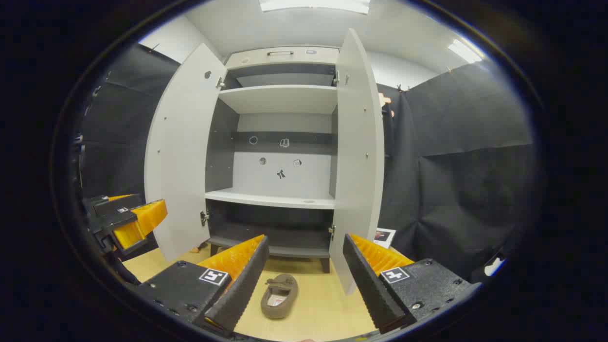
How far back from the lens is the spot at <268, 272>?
43.3 cm
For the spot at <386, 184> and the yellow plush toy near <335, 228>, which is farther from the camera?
not in frame
